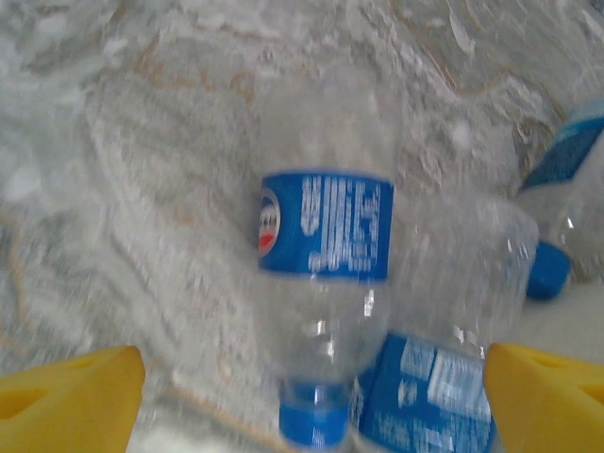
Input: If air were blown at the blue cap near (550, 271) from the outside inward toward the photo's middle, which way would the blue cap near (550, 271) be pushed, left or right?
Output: Left
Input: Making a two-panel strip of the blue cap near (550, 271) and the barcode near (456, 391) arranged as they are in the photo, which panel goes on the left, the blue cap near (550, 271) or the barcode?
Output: The barcode
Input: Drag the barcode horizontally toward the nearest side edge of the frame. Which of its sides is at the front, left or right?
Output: Right
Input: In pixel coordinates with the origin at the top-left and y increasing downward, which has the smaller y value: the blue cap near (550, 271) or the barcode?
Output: The blue cap
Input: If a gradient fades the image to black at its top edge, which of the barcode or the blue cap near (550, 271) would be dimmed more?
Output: The blue cap
